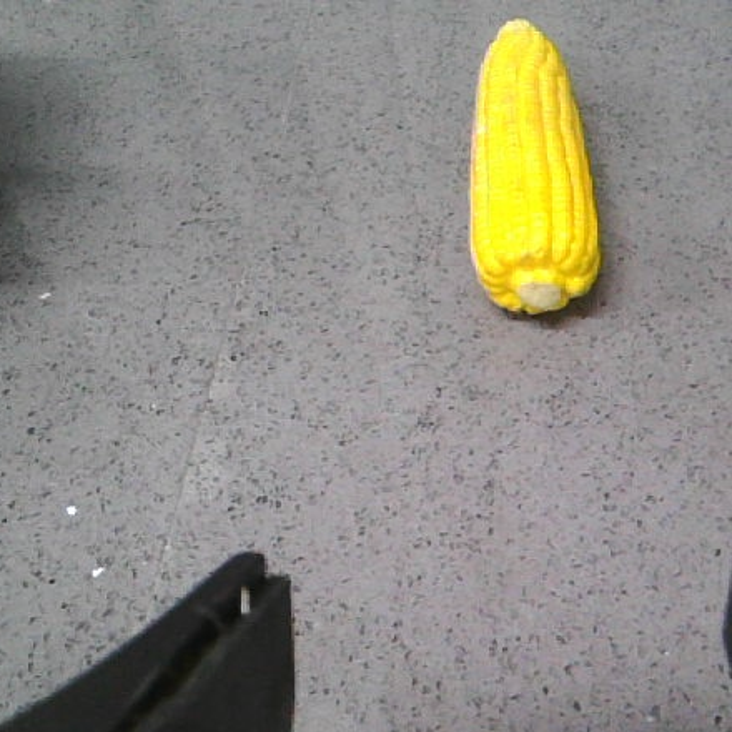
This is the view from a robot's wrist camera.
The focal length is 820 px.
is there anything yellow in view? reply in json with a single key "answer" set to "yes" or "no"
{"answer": "yes"}
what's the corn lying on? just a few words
a grey speckled surface
How much lateral travel brings the tool tip in line with the corn at pixel <531, 167>, in m?
0.012 m to the right
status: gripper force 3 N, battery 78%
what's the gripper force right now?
3 N
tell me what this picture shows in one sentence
a yellow ear of corn lies on a grey speckled surface, with black gripper parts poking in at the bottom left and right edge.
